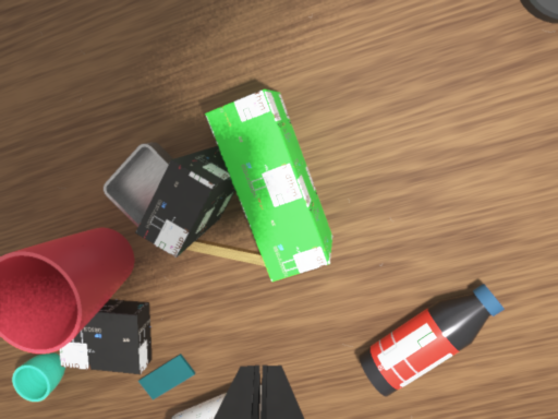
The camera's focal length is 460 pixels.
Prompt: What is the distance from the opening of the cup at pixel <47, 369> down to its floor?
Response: 3 cm.

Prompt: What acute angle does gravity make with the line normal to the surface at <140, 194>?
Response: 0°.

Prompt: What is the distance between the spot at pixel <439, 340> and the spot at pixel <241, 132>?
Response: 27 cm.

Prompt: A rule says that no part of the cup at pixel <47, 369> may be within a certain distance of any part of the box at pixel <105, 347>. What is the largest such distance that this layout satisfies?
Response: 2 cm.

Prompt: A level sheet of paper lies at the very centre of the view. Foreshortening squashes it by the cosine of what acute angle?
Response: 15°.

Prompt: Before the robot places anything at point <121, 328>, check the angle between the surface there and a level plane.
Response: 0°.

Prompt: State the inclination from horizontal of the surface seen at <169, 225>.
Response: 0°.

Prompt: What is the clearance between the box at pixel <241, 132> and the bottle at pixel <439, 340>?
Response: 11 cm.

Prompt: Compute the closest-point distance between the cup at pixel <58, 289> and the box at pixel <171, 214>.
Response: 8 cm.

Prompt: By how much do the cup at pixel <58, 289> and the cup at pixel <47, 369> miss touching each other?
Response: 10 cm.

